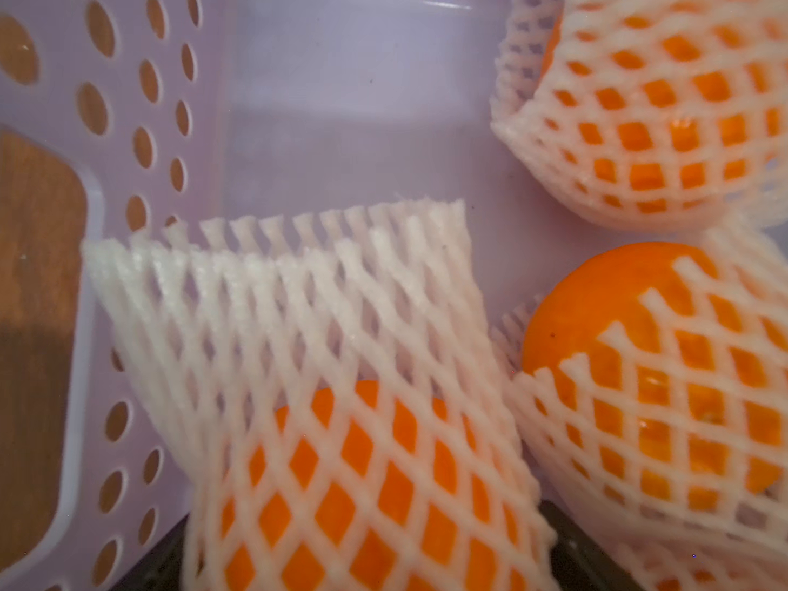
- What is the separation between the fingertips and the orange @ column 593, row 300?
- 75 millimeters
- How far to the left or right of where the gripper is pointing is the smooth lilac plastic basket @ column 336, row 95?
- left 14 millimeters
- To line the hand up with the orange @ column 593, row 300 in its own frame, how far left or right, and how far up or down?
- right 51 millimeters and up 53 millimeters
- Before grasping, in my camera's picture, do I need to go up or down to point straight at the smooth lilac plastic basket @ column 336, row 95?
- up
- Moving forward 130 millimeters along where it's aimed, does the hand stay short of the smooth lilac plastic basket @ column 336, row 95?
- no
